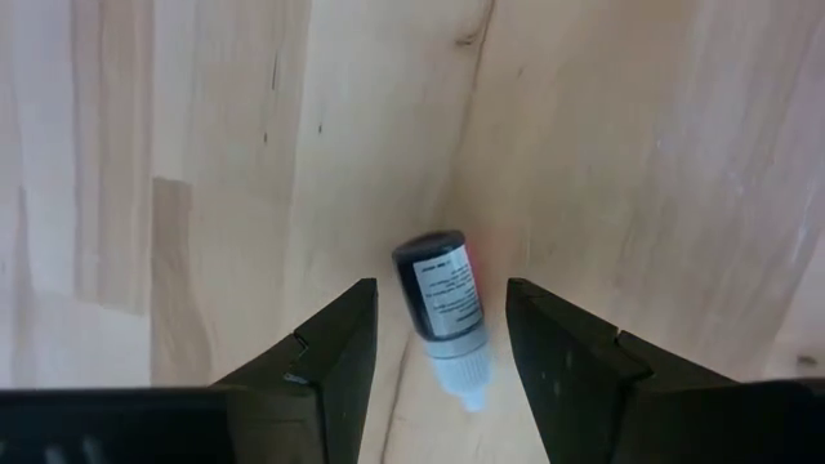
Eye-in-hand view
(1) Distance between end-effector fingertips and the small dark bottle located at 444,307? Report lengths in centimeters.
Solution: 0.8 centimeters
